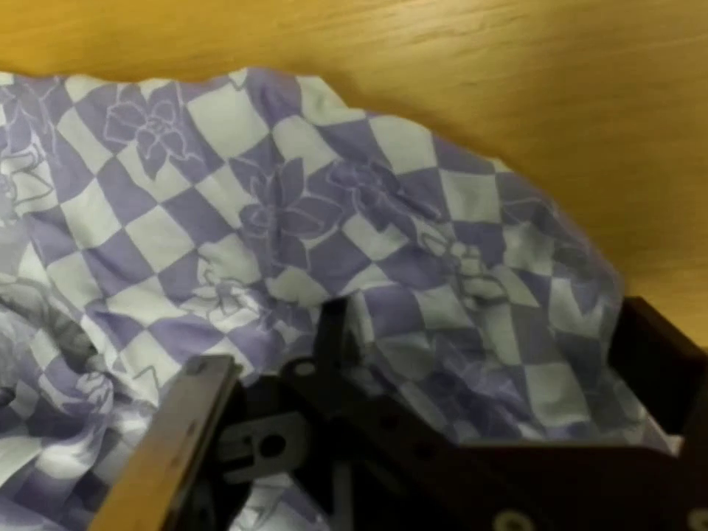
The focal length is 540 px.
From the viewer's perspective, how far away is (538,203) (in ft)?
0.501

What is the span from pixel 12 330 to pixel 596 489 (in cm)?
18.9

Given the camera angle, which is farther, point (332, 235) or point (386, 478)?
point (332, 235)

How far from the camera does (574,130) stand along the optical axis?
0.152 m

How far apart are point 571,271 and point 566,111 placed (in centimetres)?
4.5

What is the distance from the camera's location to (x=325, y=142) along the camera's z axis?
6.32 inches

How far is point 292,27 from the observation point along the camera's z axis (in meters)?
0.159

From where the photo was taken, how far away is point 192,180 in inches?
6.70

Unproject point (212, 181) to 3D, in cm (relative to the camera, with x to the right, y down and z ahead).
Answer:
(-4.3, -2.6, 16.9)

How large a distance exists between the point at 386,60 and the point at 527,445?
11.3cm

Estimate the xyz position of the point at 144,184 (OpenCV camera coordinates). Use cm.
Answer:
(-6.5, -2.5, 17.4)

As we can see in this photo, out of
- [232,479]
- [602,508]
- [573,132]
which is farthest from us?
[573,132]

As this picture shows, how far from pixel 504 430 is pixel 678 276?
6.9 cm

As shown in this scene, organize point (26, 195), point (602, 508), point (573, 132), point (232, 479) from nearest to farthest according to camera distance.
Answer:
1. point (602, 508)
2. point (232, 479)
3. point (573, 132)
4. point (26, 195)

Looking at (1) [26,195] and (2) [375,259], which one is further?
(1) [26,195]

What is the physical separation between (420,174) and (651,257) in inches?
2.89

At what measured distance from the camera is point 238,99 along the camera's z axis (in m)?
0.162

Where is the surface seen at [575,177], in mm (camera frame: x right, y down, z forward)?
(65, -26, 155)

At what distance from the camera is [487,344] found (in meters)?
0.155

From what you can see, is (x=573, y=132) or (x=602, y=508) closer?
(x=602, y=508)

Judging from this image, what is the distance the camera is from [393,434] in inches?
3.50

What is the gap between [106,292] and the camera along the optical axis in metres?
0.183

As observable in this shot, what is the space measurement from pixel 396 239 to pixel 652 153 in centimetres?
7.7
